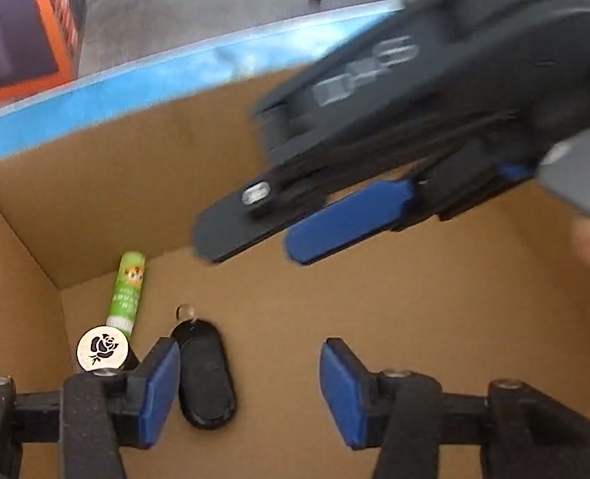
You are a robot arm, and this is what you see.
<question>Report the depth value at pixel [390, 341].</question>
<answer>About 290 millimeters.</answer>
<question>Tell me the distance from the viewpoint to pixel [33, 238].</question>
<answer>About 265 millimeters.</answer>
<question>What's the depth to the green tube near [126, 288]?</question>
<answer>About 291 millimeters.</answer>
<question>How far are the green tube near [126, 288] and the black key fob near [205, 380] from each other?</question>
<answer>About 75 millimeters.</answer>
